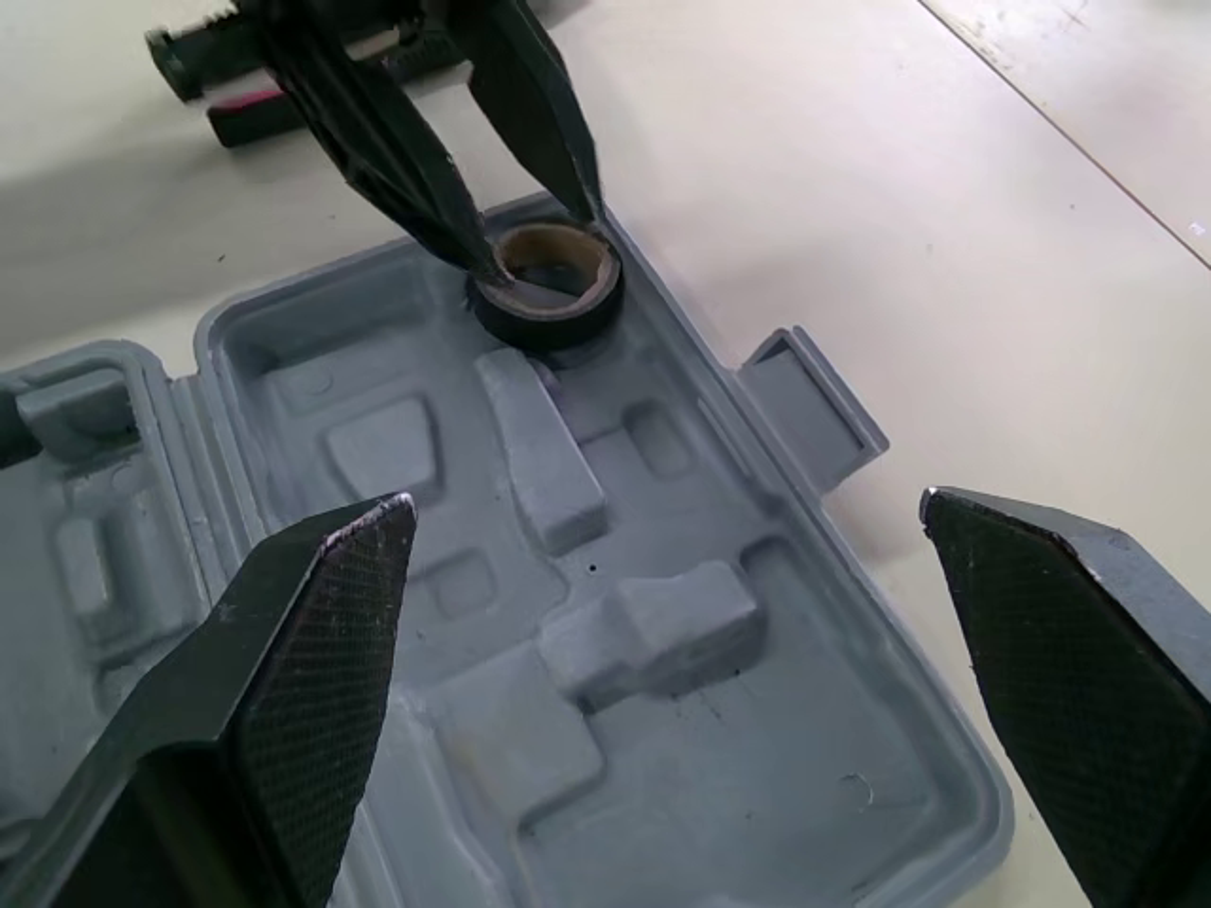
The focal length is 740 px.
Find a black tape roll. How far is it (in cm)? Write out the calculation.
Location: (561, 301)
Endpoints: (470, 286), (623, 286)
Apparent size = 623 − 470 = 153 px
Actual size ≈ 4.2 cm
Depth = focal length × actual size ÷ apparent size = 740 × 4.2 ÷ 153 = 20.3 cm
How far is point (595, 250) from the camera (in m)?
0.213
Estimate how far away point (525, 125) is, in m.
0.189
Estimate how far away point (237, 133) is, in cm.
24.6
